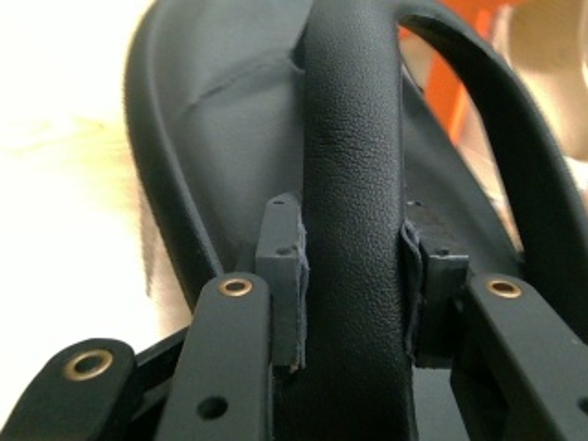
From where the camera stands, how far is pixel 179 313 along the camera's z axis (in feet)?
0.610

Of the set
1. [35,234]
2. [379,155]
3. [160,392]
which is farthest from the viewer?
[35,234]

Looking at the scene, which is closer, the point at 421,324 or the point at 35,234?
the point at 421,324

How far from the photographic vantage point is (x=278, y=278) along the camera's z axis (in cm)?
7.6

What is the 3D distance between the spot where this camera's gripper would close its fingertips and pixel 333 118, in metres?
0.031

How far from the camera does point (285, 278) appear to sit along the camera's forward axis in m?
0.076

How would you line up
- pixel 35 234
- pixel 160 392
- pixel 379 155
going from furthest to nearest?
pixel 35 234, pixel 379 155, pixel 160 392

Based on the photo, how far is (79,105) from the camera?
214 millimetres

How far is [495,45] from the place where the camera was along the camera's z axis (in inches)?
8.97

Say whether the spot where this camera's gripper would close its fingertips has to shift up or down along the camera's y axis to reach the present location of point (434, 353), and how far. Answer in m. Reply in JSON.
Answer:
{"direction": "down", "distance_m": 0.026}

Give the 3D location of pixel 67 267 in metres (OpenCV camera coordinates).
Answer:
(-0.102, 0.021, 0.181)

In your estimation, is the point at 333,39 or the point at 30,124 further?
the point at 30,124

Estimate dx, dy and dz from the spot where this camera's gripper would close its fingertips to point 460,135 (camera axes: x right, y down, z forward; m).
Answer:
(0.091, -0.055, 0.134)

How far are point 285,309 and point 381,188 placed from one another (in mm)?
35

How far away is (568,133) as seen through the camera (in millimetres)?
247

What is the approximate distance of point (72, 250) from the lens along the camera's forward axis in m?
0.184

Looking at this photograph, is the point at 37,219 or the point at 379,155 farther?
the point at 37,219

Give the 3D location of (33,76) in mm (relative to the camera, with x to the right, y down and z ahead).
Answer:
(-138, -77, 214)

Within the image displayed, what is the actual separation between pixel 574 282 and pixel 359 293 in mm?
142

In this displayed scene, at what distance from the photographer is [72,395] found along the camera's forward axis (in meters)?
0.054

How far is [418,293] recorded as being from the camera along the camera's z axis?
80mm

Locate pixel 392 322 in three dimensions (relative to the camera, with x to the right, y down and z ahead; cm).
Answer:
(2.1, 2.1, 8.3)

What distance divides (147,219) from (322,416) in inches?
5.81

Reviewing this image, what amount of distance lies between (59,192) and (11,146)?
3.3cm

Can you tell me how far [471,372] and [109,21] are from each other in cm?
26.7

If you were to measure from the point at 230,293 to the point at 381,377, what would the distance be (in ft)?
0.119

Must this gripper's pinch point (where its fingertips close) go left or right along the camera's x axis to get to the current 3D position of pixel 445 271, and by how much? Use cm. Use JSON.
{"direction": "right", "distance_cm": 1.7}
